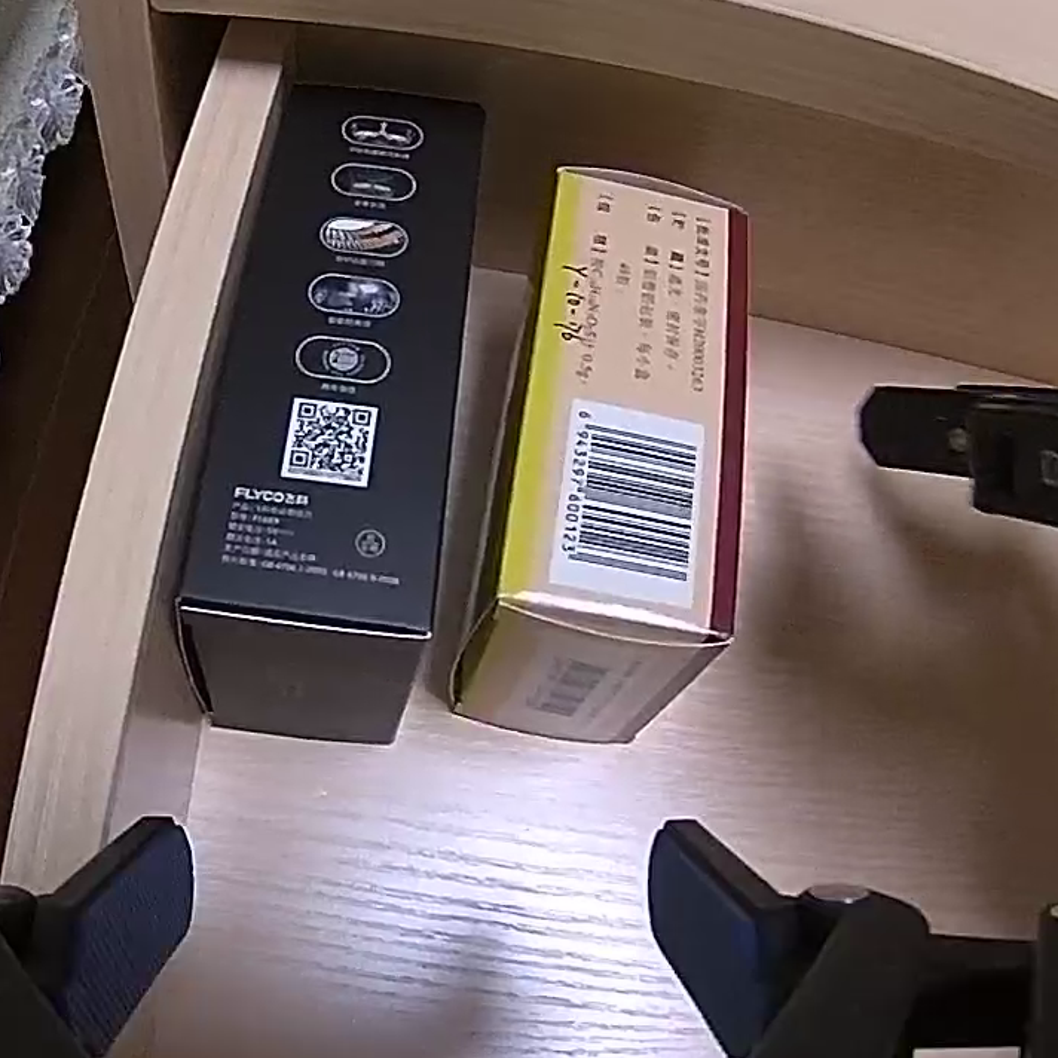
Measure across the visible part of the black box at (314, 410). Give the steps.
Real span ≈ 3.9 cm
Edges: (214, 397), (452, 429)
Span in pixels = √((452 − 214)² + (429 − 397)²) = 240 px
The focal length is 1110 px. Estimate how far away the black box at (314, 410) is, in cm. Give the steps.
Depth = focal length × real span ÷ span in pixels = 1110 × 3.9 ÷ 240 = 18.0 cm
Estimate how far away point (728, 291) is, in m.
0.191
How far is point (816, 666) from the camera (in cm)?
25.3
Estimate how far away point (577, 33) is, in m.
0.184
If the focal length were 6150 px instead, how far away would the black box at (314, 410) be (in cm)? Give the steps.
Depth = focal length × real span ÷ span in pixels = 6150 × 3.9 ÷ 240 = 99.9 cm
